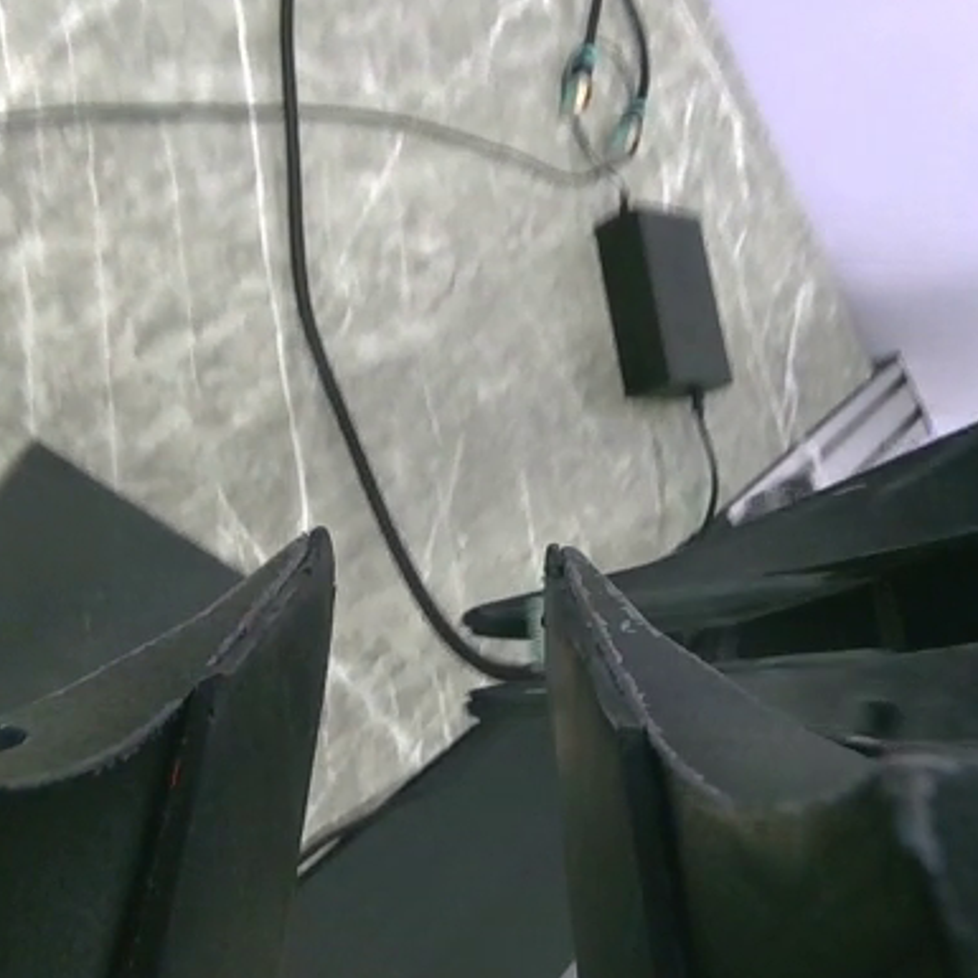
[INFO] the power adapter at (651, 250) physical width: 6.1 cm.
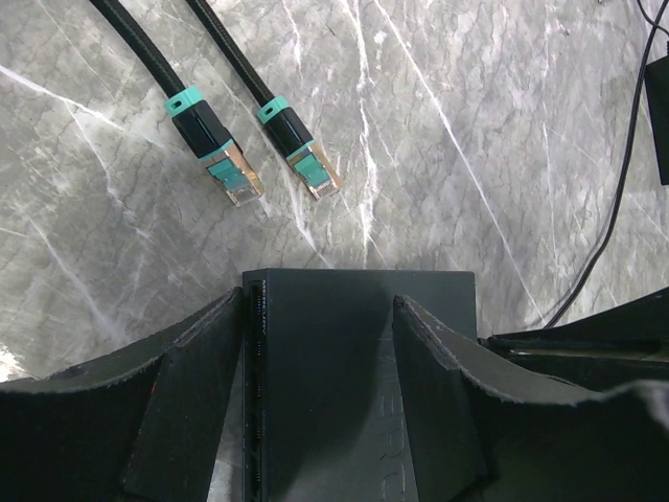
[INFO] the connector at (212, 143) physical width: 1.4 cm.
